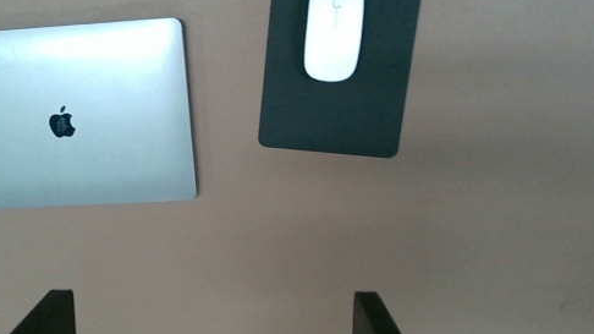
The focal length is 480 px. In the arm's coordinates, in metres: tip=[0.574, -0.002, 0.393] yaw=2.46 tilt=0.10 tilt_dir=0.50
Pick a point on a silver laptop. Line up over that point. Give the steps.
Silver laptop: pixel (59, 114)
Where the gripper would land: (247, 130)
Gap right in the image ≈ -0.220 m
Gap up in the image ≈ 0.022 m
Image right, in the arm's axes = (cos(yaw), sin(yaw)) = (cos(2.46), sin(2.46)) = (-0.777, 0.630)
Image up, in the arm's axes = (-sin(yaw), cos(yaw)) = (-0.630, -0.777)
Move = gap right × image right + gap up × image up = -0.220 × (-0.777, 0.630) + 0.022 × (-0.630, -0.777) = (0.157, -0.156) m
Target = tip + move = (0.574, -0.002) + (0.157, -0.156) = (0.731, -0.158) m
Distance to move = √(0.157² + (-0.156)²) = 0.221 m
Lined up to begin with (within 0.02 m)? 0.221 ≥ 0.02, so no
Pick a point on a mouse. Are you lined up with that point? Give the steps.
Mouse: pixel (335, 4)
Where the gripper would land: (247, 130)
Gap right in the image ≈ 0.096 m
Gap up in the image ≈ 0.139 m
Image right, in the arm's axes = (cos(yaw), sin(yaw)) = (cos(2.46), sin(2.46)) = (-0.777, 0.630)
Image up, in the arm's axes = (-sin(yaw), cos(yaw)) = (-0.630, -0.777)
Move = gap right × image right + gap up × image up = 0.096 × (-0.777, 0.630) + 0.139 × (-0.630, -0.777) = (-0.162, -0.048) m
Target = tip + move = (0.574, -0.002) + (-0.162, -0.048) = (0.412, -0.050) m
Distance to move = √((-0.162)² + (-0.048)²) = 0.169 m
Lined up (within 0.02 m)? 0.169 ≥ 0.02, so no
